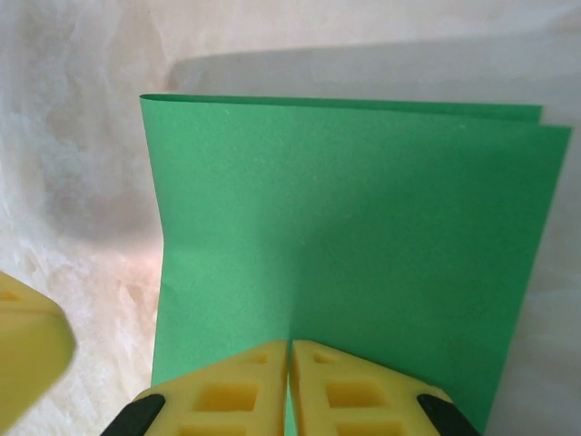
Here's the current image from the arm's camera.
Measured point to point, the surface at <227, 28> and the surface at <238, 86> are 0.6 inches apart.
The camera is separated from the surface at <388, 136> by 2.7 inches.
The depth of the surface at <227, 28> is 3.5 inches.
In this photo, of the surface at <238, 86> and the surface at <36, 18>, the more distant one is the surface at <36, 18>.
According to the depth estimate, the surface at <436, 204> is 2.6 inches from the camera.
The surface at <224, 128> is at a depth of 3.6 inches.
